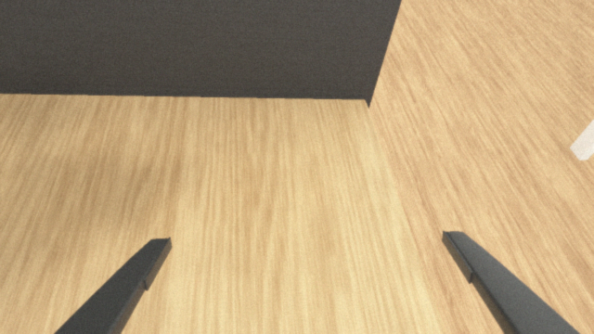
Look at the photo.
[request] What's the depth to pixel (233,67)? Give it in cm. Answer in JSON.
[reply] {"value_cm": 61.6}
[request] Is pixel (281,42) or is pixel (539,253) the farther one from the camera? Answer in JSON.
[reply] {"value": "pixel (539,253)"}
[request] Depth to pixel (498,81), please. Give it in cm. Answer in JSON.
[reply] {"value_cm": 245.3}
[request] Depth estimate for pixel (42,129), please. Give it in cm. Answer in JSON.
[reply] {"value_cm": 56.7}
